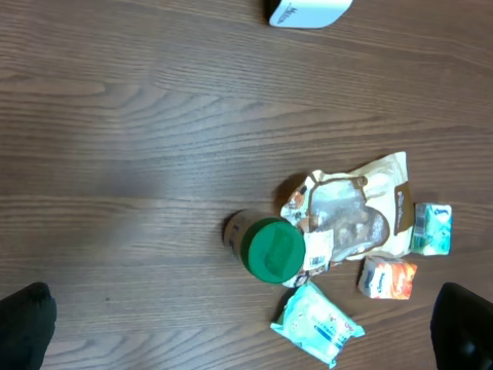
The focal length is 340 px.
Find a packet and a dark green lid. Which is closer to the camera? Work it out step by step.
Packet: at (312, 324), depth: about 43.8 cm
Dark green lid: at (274, 242), depth: about 34.0 cm
Compare the depths: 34.0 < 43.8
Answer: dark green lid
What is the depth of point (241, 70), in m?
0.401
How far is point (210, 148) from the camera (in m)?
0.397
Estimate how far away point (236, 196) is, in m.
0.411
